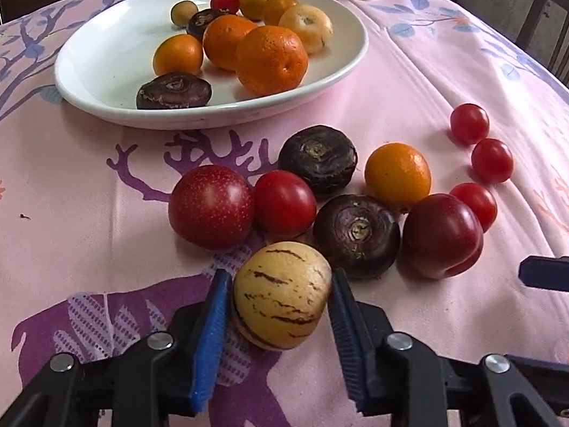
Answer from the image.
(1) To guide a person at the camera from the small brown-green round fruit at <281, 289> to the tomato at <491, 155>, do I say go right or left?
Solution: right
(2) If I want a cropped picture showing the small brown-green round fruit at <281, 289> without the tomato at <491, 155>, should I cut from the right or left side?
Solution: right
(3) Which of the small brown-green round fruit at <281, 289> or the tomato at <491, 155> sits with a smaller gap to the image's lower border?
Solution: the small brown-green round fruit
